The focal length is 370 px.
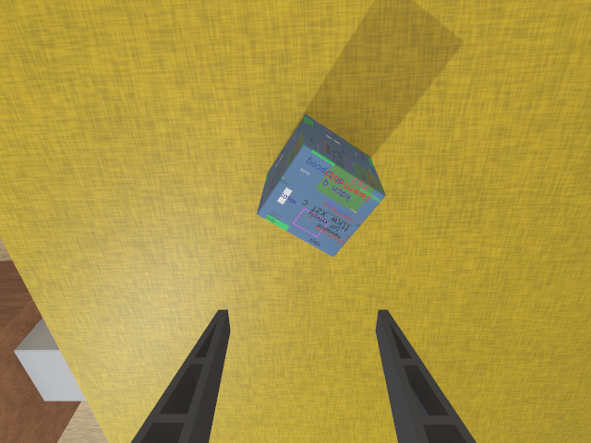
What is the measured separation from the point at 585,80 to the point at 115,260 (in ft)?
1.497

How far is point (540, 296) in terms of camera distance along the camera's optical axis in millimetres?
397

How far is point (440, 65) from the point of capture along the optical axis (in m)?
0.287

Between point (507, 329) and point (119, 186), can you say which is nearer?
point (119, 186)

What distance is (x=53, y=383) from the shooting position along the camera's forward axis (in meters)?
1.318

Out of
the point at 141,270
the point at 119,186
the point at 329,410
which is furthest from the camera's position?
the point at 329,410

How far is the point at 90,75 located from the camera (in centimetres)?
30.0

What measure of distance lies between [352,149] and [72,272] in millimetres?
327

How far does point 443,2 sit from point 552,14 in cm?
8.0

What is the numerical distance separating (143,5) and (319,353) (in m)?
0.395

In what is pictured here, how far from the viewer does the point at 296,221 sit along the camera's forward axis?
0.880ft

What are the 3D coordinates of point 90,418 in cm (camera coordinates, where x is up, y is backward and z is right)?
(-111.8, -209.8, -116.5)

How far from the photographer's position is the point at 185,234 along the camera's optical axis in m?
0.373

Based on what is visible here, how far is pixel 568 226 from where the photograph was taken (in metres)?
0.353

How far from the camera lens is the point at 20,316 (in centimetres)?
127.3

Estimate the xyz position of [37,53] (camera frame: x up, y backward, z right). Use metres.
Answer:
(0.133, -0.293, -0.205)

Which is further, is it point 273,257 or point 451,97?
point 273,257
